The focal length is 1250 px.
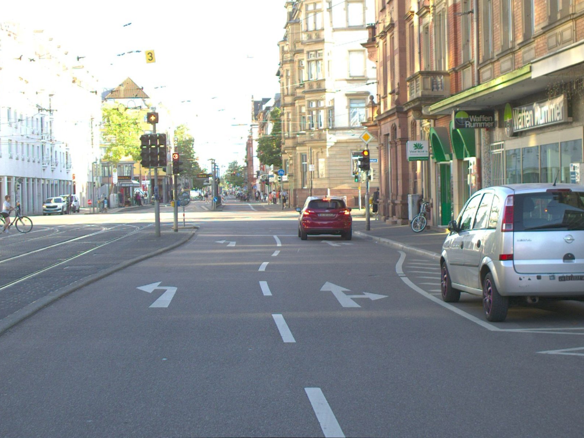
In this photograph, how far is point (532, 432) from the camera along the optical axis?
8.04 m

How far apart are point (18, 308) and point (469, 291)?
610cm

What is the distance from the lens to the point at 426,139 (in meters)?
44.2

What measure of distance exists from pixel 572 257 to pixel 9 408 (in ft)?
25.5

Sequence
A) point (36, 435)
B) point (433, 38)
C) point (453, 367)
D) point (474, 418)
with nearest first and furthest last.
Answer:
point (36, 435) < point (474, 418) < point (453, 367) < point (433, 38)

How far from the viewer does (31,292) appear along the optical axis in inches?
708

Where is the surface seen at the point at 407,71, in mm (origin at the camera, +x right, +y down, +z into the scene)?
(4794, -6053, 51862)

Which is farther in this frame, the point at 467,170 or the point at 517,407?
the point at 467,170

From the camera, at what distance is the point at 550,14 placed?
28911 mm

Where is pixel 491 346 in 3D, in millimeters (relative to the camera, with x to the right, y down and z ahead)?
(1991, 1269, 12530)

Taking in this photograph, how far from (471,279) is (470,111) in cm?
1751

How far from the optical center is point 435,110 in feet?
134

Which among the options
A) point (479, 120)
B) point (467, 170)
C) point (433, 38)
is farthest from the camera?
point (433, 38)

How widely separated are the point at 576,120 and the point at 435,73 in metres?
14.9

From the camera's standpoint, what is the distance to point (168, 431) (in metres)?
7.98

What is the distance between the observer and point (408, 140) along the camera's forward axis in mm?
52011

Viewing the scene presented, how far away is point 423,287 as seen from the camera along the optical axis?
65.3 feet

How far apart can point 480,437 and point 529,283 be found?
6.61 m

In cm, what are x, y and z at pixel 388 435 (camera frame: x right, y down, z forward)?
(61, 136, 787)

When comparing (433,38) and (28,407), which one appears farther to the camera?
(433,38)

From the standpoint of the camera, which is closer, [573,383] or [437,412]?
[437,412]

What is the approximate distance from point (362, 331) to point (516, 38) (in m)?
21.4

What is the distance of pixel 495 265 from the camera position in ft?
49.4
